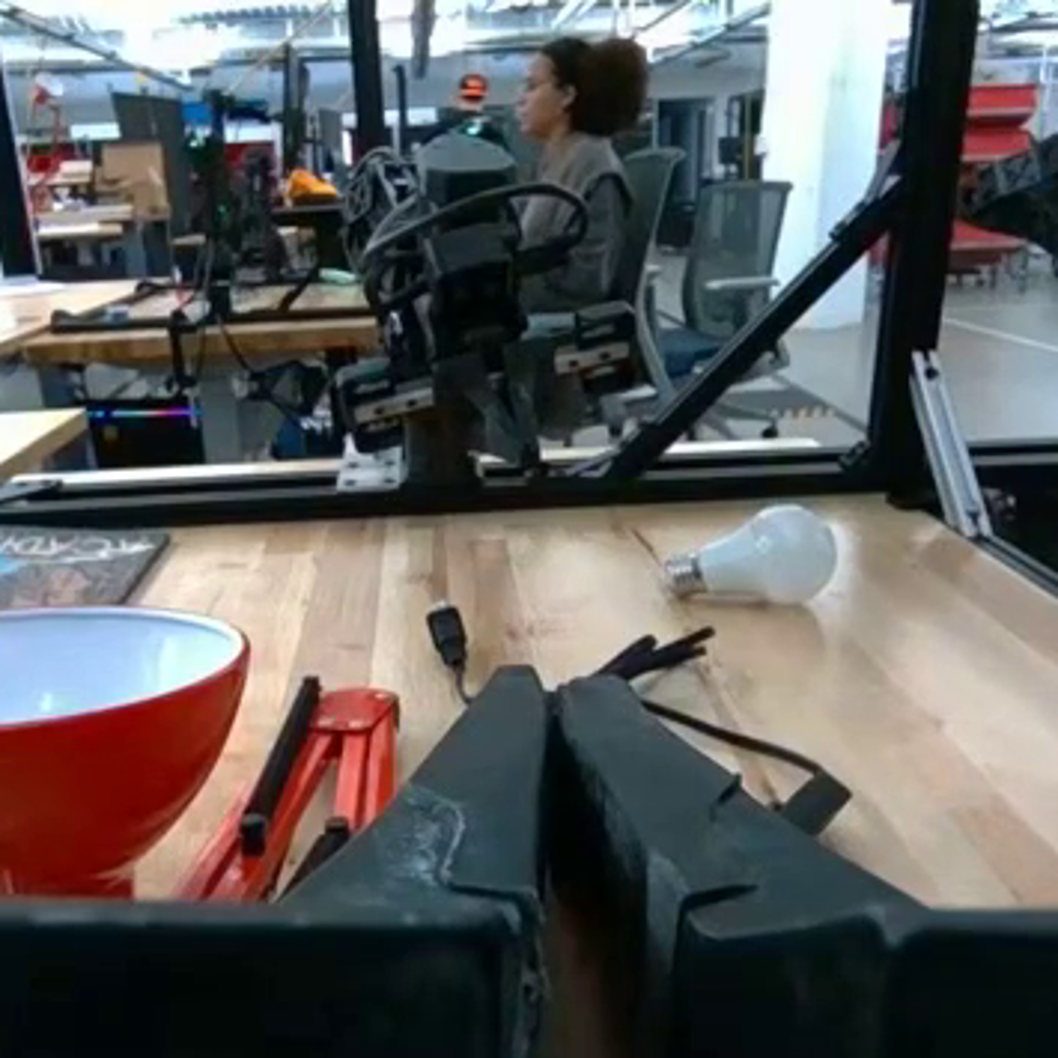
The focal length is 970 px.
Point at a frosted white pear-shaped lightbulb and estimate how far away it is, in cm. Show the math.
Pixel: (770, 561)
Opposite edges: (675, 554), (835, 554)
Size in the image = 835 - 675 = 160 px
Physical size ≈ 9.5 cm
Distance from the camera = focal length * physical size / size in the image = 970 * 9.5 / 160 = 57.6 cm
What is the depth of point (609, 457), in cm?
77.2
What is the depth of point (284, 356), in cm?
238.5
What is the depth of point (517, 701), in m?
0.09
